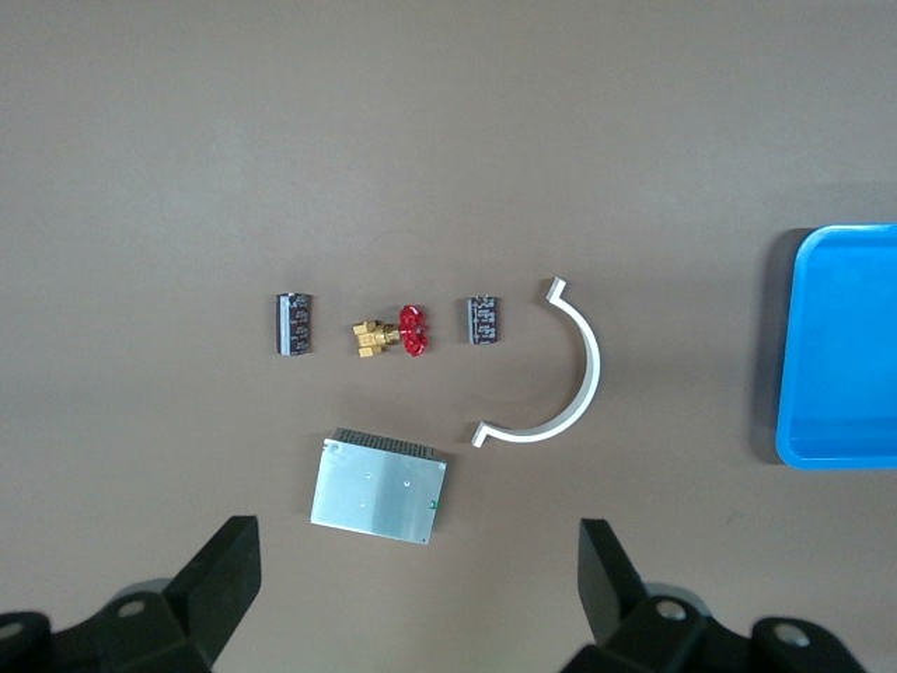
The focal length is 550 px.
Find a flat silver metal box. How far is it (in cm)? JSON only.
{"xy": [380, 487], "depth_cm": 57.3}
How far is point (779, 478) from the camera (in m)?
0.623
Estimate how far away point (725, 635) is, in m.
0.105
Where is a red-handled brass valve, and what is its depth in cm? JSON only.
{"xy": [391, 332], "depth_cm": 55.6}
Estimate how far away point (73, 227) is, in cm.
55.3
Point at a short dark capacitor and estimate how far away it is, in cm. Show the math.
Pixel: (484, 318)
Edge pixels: (482, 296), (482, 344)
Span in the image = 344 - 296 = 48 px
Actual span: about 4.8 cm
Distance = focal length * actual span / span in the image = 550 * 4.8 / 48 = 55.0 cm
